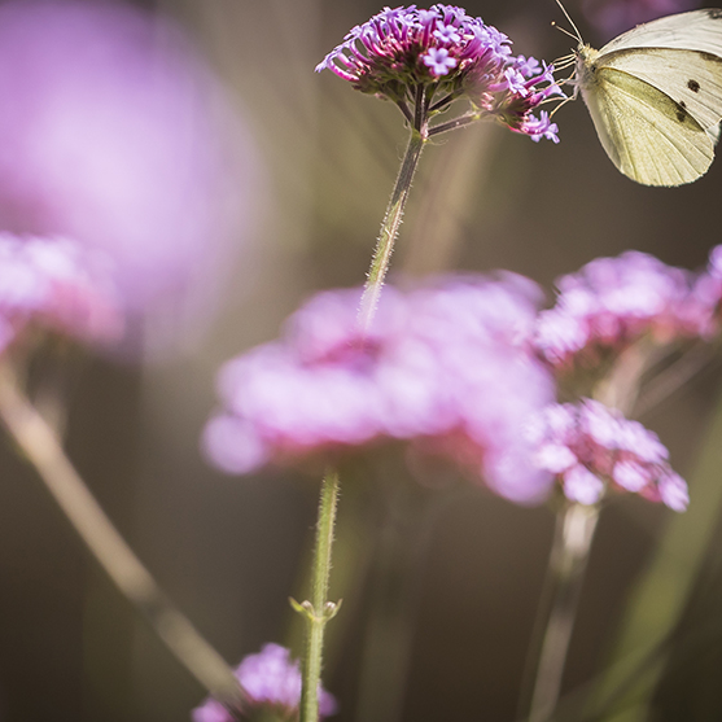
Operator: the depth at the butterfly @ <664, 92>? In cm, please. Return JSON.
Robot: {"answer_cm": 11.1}
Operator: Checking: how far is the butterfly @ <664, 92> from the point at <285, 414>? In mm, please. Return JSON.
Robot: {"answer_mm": 77}
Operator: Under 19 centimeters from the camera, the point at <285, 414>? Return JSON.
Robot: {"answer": true}
